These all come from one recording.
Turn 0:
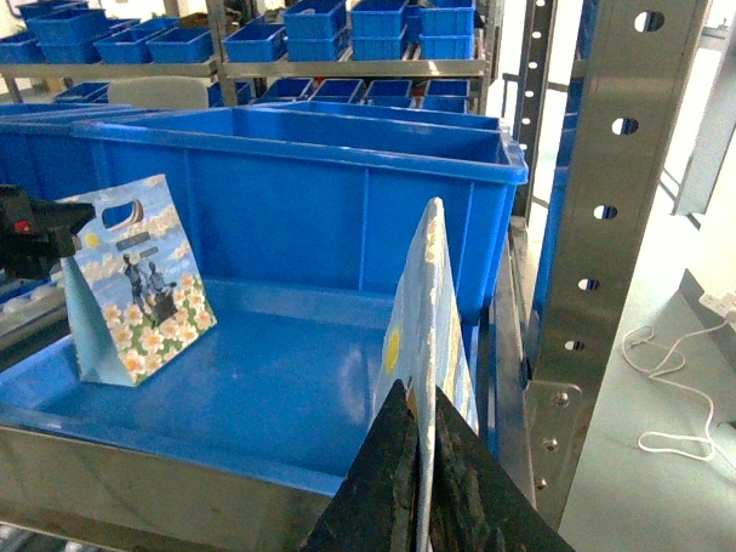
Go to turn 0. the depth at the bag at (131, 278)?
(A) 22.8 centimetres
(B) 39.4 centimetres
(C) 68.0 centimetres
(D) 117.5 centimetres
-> B
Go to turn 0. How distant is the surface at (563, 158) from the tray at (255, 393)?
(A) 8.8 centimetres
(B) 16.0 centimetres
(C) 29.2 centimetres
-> C
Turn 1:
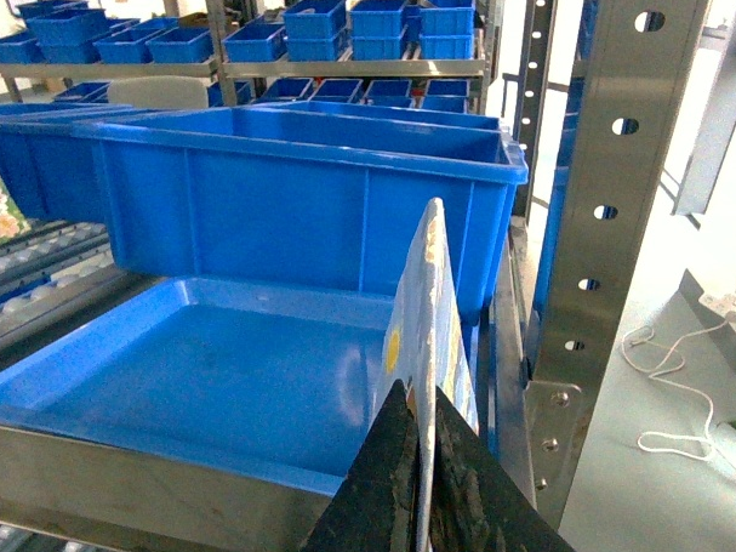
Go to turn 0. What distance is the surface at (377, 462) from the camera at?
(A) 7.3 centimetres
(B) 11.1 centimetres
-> A
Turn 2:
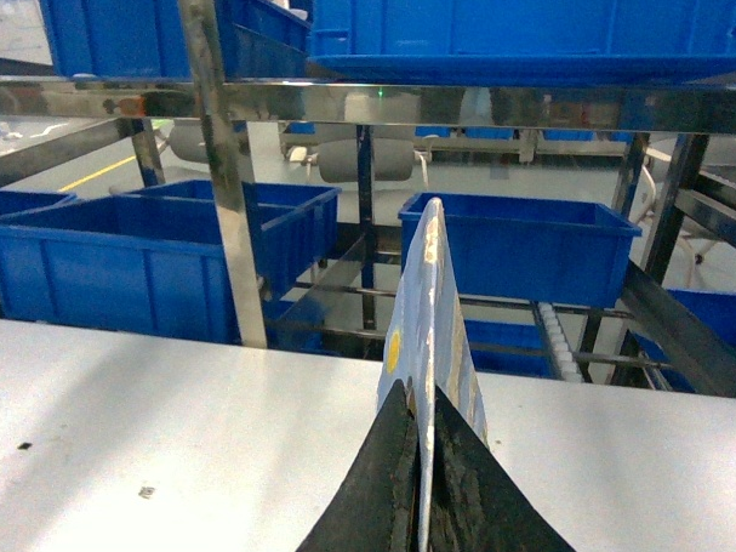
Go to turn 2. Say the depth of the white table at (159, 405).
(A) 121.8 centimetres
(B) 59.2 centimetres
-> B
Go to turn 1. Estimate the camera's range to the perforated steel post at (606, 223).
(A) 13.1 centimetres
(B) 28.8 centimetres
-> B
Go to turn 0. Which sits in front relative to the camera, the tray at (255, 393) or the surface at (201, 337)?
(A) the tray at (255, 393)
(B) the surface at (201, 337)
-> A
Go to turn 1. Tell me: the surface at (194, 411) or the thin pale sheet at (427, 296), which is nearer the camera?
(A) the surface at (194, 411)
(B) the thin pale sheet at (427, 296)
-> B
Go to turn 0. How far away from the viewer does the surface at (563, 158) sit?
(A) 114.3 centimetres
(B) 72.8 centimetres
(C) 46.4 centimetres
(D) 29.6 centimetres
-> D
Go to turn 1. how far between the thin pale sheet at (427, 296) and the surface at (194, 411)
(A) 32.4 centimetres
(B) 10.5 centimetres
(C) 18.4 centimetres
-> A
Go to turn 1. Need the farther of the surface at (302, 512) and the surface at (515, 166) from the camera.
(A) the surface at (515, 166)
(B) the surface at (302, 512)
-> A
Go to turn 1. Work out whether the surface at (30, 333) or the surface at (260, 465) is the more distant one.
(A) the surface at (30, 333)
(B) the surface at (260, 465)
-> A
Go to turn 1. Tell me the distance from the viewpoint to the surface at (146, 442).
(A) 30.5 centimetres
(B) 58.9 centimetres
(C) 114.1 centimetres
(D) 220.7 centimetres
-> A
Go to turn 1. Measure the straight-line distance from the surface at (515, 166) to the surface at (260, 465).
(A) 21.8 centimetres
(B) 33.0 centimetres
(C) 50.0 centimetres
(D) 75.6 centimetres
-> B
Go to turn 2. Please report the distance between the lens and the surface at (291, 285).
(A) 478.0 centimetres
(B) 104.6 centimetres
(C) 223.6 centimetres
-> B
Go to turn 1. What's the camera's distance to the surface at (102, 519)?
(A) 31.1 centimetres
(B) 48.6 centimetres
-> A
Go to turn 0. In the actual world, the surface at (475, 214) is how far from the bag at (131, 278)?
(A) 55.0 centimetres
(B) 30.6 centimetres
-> B
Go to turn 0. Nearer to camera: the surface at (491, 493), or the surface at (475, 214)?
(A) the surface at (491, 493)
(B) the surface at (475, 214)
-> A
